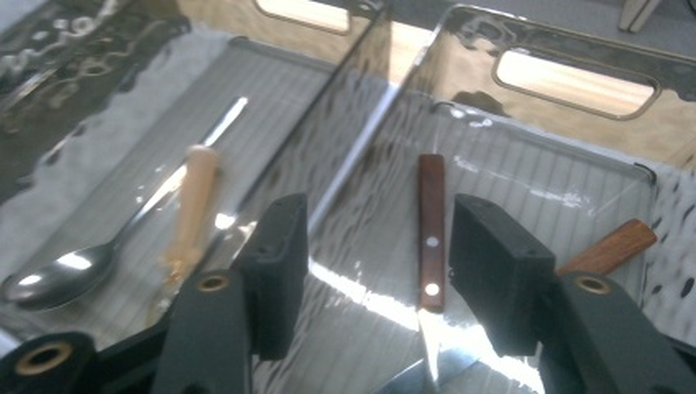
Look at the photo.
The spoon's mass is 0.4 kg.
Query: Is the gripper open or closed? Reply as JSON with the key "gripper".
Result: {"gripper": "open"}
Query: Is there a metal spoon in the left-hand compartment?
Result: Yes, a shiny metal spoon is lying in the left-hand compartment.
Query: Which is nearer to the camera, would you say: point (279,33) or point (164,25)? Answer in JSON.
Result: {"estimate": "point (164,25)"}
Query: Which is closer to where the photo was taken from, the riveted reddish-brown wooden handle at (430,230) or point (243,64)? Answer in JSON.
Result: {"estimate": "riveted reddish-brown wooden handle at (430,230)"}
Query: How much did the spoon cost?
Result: Can't tell from the photo.
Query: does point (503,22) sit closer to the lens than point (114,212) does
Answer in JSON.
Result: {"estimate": true}
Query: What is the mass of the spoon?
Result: The spoon's mass is 0.4 kg.
